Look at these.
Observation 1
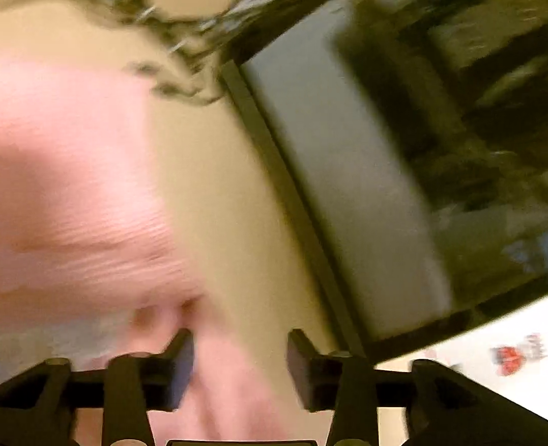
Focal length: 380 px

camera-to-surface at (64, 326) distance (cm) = 14.0
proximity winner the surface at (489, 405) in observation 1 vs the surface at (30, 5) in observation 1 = surface at (489, 405) in observation 1
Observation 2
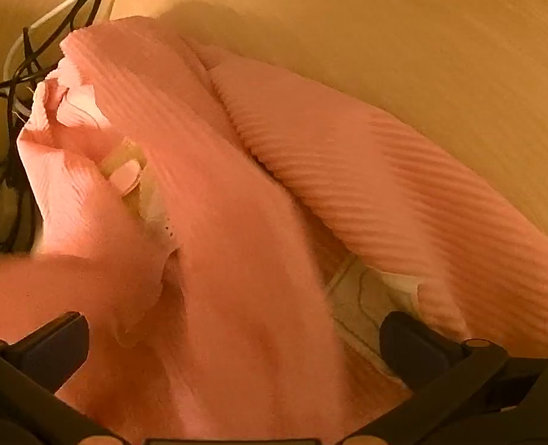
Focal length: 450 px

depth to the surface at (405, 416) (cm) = 6.5
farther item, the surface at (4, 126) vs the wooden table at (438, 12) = surface at (4, 126)
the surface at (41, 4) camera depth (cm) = 39.7
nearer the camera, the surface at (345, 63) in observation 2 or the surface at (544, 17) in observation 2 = surface at (544, 17) in observation 2
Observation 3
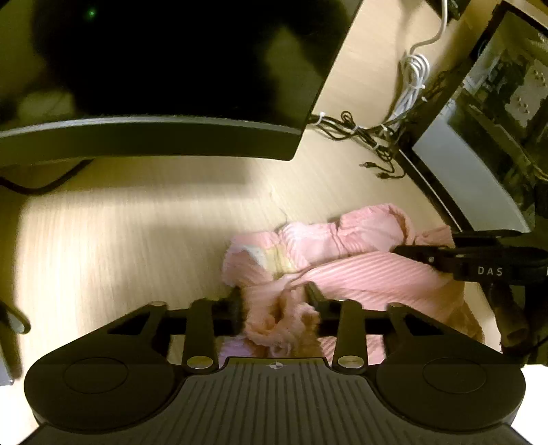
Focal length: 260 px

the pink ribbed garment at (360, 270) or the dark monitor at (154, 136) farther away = pink ribbed garment
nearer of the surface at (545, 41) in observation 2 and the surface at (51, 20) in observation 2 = surface at (545, 41) in observation 2
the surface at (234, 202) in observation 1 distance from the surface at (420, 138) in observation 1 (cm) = 17.5
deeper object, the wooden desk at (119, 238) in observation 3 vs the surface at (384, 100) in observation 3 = surface at (384, 100) in observation 3
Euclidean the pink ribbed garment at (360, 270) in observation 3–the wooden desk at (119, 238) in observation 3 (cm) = 16.1
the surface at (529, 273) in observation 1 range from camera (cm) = 26.2
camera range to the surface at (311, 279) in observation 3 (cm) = 15.3
